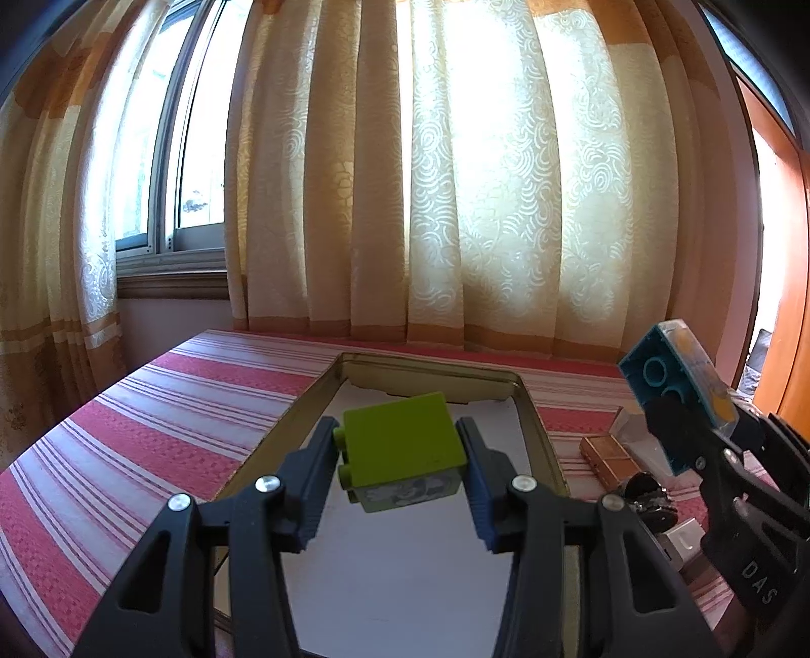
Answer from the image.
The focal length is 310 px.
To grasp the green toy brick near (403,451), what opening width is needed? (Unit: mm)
It's about 41mm across.
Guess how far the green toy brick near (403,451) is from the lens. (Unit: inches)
I'd say 3.8in.
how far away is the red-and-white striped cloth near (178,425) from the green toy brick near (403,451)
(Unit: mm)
About 280mm, straight-line.
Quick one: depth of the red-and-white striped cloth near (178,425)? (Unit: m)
Its depth is about 0.254m.
